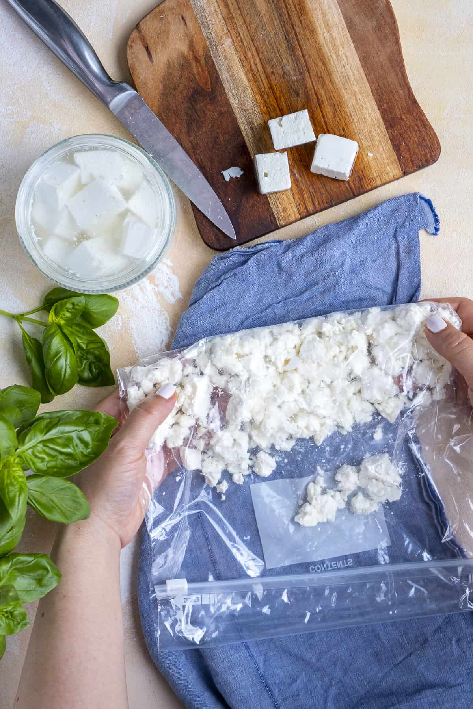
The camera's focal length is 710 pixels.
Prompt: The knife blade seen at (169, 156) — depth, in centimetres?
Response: approximately 51.9 centimetres

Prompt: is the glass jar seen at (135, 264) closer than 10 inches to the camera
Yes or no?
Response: no

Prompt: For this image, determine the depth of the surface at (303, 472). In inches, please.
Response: approximately 19.8 inches

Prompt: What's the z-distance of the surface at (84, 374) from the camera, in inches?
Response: approximately 20.0 inches

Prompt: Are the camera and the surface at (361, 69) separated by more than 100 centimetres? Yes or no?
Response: no

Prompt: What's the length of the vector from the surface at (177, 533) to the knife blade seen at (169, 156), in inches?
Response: approximately 10.7 inches

